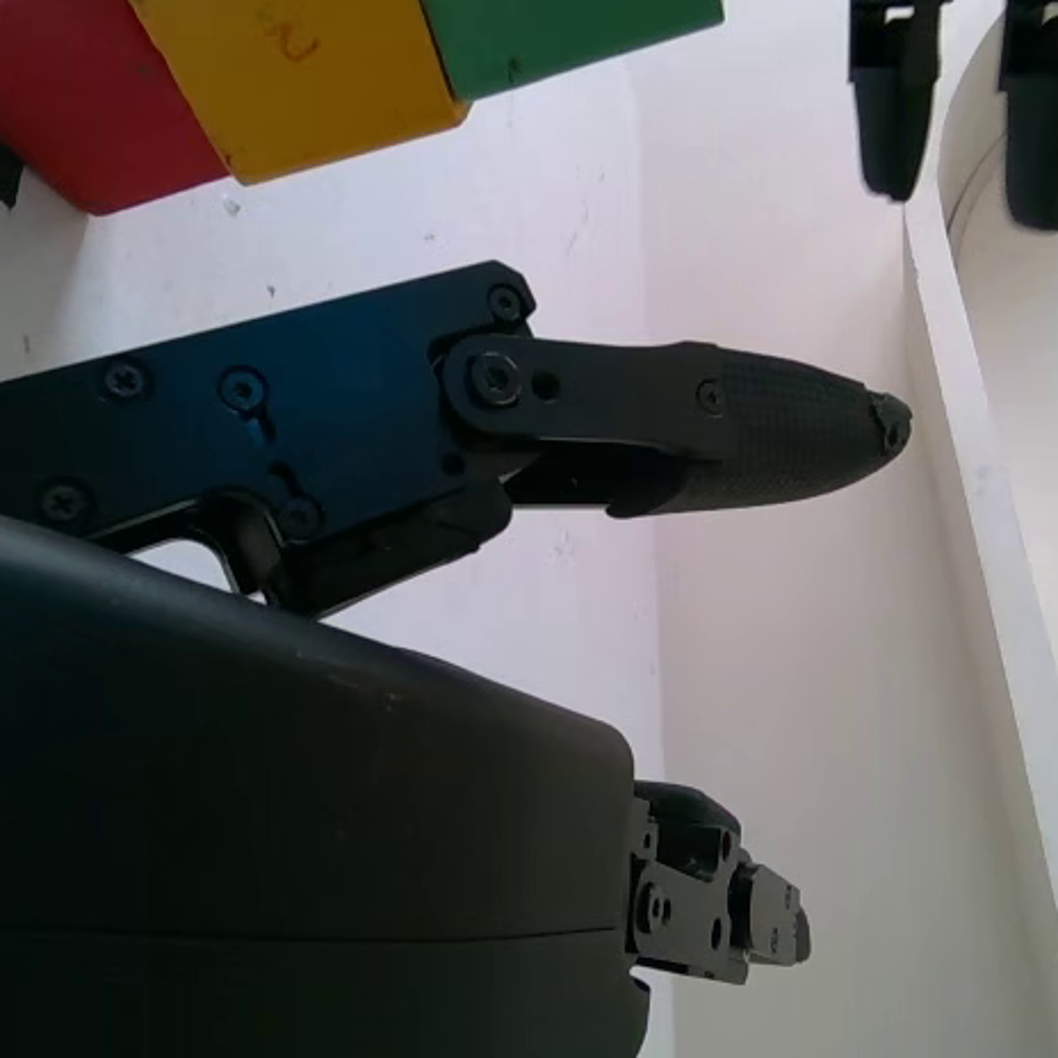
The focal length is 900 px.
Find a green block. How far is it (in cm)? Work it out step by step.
Position in the image: (511, 26)
Edge pixels: (434, 31), (687, 31)
Apparent size = 687 − 434 = 253 px
Real size ≈ 4.4 cm
Depth = focal length × real size ÷ apparent size = 900 × 4.4 ÷ 253 = 15.7 cm
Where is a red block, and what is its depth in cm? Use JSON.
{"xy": [35, 49], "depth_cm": 16.1}
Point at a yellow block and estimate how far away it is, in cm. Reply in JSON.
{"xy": [304, 64], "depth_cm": 16.1}
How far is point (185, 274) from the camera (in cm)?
23.1
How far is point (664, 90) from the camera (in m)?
1.095
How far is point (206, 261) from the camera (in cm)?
24.0
